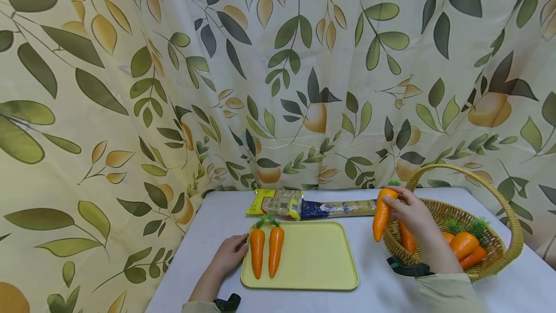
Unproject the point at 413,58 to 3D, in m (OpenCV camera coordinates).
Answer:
(0.371, -0.282, 0.536)

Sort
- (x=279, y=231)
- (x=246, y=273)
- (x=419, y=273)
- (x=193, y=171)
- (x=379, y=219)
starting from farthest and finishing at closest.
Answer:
(x=193, y=171)
(x=279, y=231)
(x=246, y=273)
(x=379, y=219)
(x=419, y=273)

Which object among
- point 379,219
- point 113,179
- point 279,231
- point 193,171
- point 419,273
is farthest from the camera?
point 193,171

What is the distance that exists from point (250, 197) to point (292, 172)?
8.51 inches

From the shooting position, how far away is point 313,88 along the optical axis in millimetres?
624

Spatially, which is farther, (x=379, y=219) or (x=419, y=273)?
(x=379, y=219)

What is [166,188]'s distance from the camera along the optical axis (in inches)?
23.70

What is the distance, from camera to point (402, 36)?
1.680 ft

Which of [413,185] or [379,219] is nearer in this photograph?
[379,219]

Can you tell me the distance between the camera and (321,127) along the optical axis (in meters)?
0.69

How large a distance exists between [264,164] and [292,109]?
0.26 metres

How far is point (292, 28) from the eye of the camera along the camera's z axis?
53.1 cm

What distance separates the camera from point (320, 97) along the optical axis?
638 mm

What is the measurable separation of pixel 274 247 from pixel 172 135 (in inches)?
18.61

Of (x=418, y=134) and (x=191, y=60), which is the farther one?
(x=418, y=134)

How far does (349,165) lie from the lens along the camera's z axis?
2.437 feet

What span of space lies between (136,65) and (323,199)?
69.9 cm

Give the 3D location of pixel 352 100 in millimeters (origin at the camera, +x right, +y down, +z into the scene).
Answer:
(251, -189, 628)

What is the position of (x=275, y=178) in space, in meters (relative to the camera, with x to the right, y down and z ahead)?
(0.023, 0.095, 0.819)

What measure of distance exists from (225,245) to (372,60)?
702 millimetres

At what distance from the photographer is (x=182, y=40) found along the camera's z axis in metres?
0.55

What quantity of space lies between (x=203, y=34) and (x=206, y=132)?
338mm

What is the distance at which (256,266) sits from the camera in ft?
1.86
